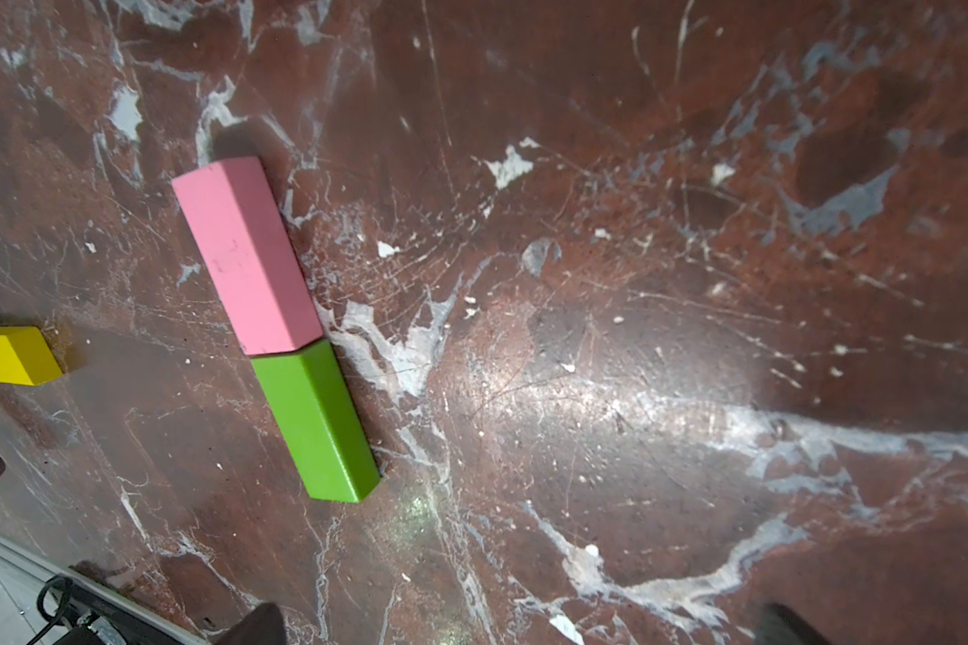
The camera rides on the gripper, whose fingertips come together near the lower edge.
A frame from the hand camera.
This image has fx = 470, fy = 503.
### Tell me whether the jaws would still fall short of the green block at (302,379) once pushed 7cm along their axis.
yes

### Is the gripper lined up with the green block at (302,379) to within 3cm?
no

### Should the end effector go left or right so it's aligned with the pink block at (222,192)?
left

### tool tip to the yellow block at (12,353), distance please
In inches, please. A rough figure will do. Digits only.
13

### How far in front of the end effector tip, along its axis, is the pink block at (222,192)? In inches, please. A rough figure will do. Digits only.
4

